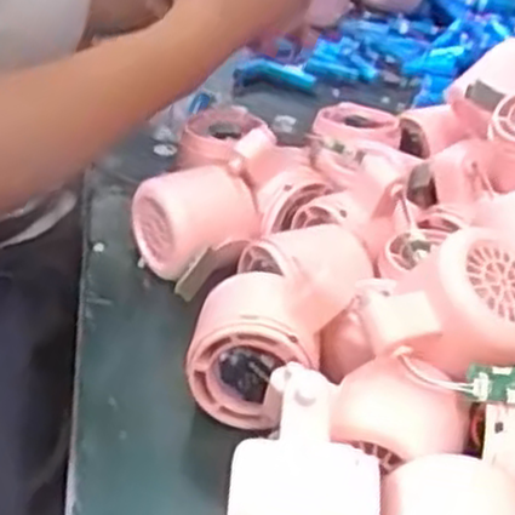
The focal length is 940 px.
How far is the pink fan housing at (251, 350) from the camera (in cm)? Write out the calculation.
Endpoints: (252, 272), (252, 431)
Physical span ~ 7.3 cm
Span in the image = 431 - 272 = 159 px
Depth = focal length * physical span / span in the image = 940 * 7.3 / 159 = 43.2 cm
